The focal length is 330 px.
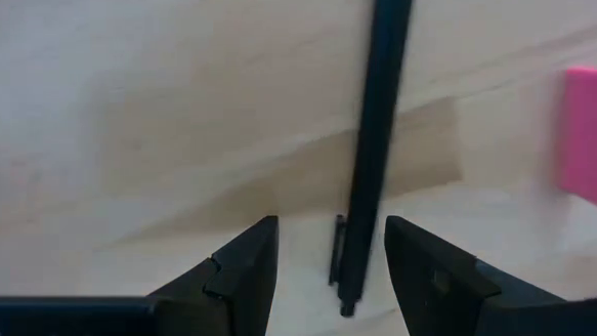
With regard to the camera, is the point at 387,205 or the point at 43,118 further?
the point at 387,205

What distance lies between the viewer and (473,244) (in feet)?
0.432

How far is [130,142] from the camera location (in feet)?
0.328

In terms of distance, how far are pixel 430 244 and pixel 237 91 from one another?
0.067 m

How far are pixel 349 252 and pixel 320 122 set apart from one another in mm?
50

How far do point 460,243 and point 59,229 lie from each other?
0.145 metres

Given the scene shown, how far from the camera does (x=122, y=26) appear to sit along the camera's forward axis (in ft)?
0.288

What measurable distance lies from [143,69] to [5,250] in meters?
0.078

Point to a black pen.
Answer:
(372,141)

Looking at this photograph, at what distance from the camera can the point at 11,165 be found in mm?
99

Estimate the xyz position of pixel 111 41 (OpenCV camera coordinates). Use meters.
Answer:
(-0.049, -0.033, 0.089)

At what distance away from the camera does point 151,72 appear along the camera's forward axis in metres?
0.093

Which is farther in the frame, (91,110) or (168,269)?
(168,269)

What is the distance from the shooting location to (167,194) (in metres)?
0.108

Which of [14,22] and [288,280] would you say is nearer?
[14,22]

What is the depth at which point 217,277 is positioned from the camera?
0.066 meters

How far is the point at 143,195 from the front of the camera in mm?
107

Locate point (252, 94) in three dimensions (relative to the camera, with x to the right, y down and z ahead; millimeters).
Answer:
(-13, -21, 98)
